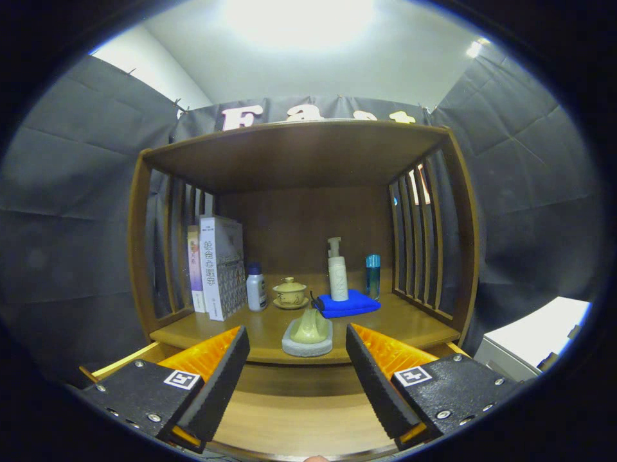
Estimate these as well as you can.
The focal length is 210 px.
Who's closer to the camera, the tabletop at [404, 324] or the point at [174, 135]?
the tabletop at [404, 324]
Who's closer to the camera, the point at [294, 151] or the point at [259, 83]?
the point at [294, 151]
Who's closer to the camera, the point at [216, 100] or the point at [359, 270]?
the point at [359, 270]
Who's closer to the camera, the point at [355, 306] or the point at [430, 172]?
the point at [430, 172]
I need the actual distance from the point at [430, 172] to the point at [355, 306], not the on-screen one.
0.369 metres
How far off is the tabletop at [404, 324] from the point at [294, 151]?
0.437 metres
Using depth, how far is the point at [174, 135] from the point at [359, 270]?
1.460 metres
